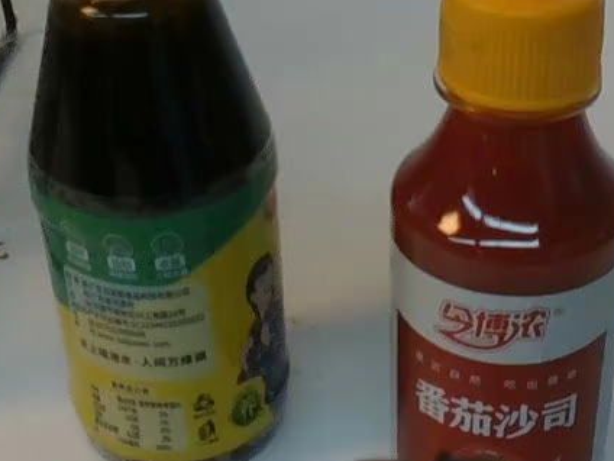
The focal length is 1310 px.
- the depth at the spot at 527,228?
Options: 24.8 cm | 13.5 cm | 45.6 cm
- 24.8 cm
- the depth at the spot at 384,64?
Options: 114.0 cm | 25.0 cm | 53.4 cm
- 53.4 cm
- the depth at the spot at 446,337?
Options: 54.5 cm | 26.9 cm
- 26.9 cm
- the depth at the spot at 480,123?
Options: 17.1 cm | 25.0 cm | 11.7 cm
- 25.0 cm
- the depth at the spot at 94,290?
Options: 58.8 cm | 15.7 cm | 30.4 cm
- 30.4 cm
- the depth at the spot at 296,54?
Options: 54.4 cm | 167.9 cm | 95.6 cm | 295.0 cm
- 54.4 cm
